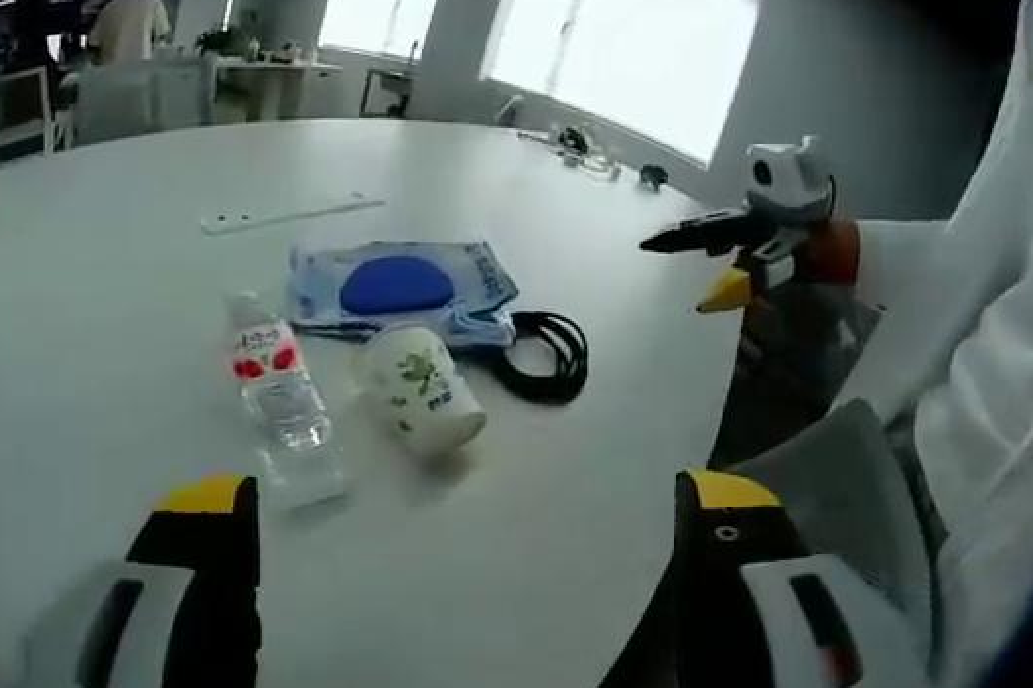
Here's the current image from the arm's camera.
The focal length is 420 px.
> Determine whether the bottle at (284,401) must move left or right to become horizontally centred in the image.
Right
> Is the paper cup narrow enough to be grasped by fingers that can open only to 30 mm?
No
